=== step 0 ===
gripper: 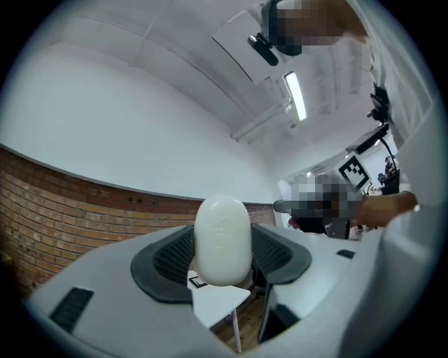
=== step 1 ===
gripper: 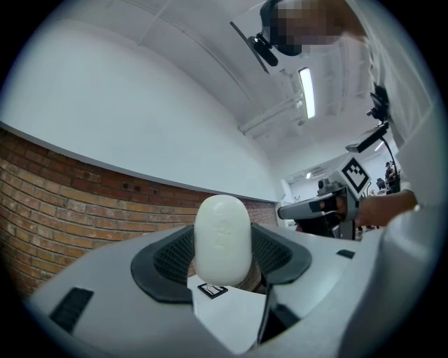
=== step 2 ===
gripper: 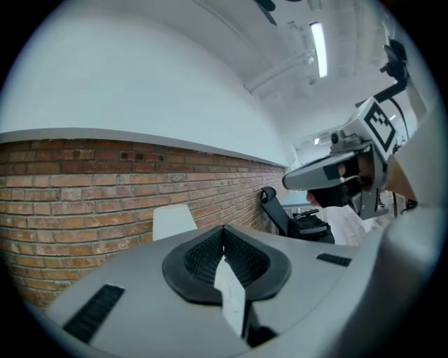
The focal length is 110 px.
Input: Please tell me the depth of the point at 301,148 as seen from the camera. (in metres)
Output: 5.82
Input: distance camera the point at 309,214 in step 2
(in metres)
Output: 1.07
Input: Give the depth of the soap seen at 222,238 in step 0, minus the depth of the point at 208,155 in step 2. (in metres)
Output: -0.69
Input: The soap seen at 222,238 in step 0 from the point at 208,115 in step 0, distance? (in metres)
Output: 2.07
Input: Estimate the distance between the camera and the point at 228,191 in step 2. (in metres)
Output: 0.85
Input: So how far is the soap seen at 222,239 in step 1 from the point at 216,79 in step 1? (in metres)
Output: 2.03
